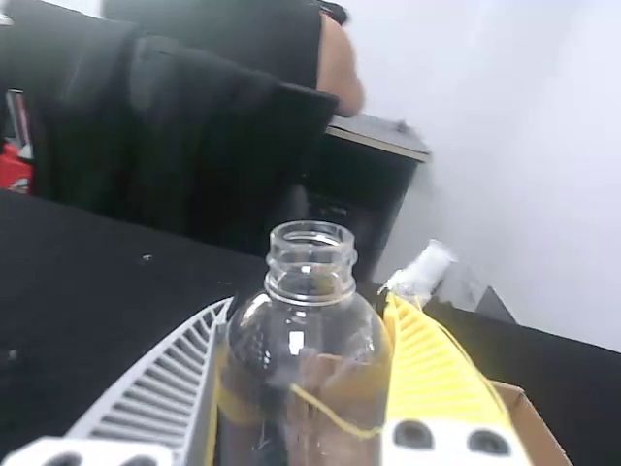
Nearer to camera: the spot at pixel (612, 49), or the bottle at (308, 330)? Going with the bottle at (308, 330).
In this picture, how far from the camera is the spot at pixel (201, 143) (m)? Depth: 0.645 m.
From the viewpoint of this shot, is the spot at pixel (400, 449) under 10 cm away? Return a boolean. true
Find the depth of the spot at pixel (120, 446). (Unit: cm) The spot at pixel (120, 446) sits about 7.0 cm away.
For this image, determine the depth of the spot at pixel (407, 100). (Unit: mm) Roughly 1502 mm.
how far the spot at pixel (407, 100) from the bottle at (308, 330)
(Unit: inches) It's about 59.7 in.
